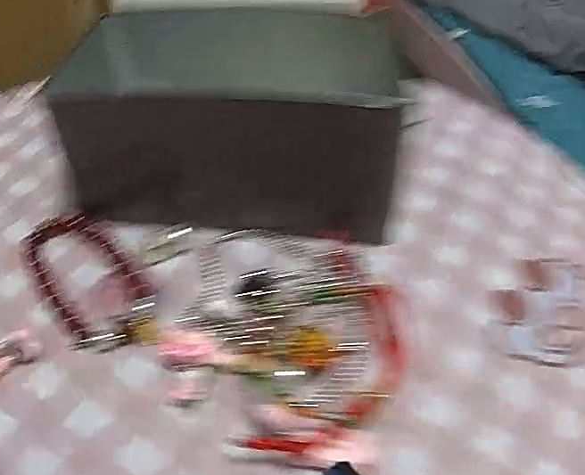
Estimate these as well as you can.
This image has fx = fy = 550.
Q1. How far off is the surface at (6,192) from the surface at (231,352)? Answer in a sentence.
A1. distance from the surface at (231,352) to the surface at (6,192) is roughly 15.5 cm

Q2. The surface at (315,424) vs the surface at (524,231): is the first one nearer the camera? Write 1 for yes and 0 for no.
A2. 1

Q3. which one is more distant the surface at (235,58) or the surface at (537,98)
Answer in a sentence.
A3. For the surface at (235,58) versus the surface at (537,98), the deeper object is the surface at (537,98).

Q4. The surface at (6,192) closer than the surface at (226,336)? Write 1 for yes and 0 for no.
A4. 0

